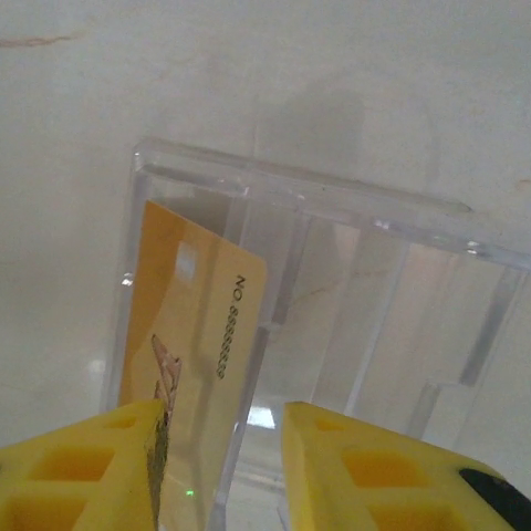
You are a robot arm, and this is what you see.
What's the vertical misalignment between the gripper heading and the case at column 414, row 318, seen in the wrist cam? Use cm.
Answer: up: 0.1 centimetres
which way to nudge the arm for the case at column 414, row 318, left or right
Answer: right
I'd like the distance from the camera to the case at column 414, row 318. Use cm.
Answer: 12.8 centimetres
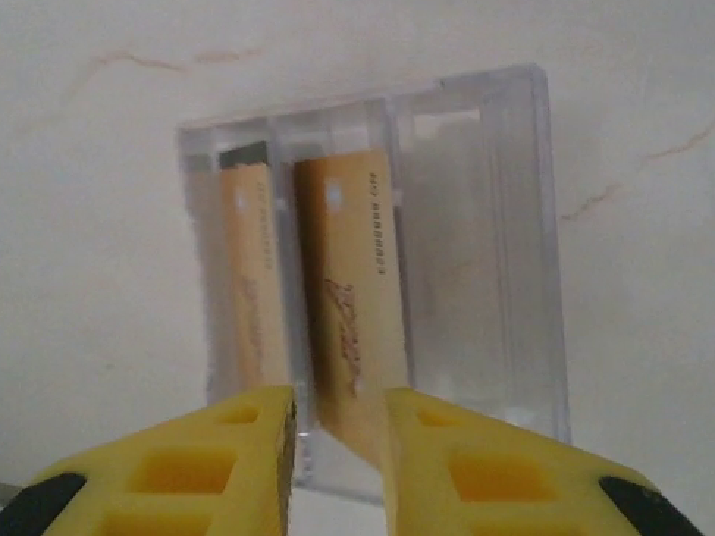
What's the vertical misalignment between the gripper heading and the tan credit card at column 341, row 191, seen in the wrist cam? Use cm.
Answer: up: 0.7 centimetres
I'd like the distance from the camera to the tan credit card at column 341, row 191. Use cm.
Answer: 15.4 centimetres
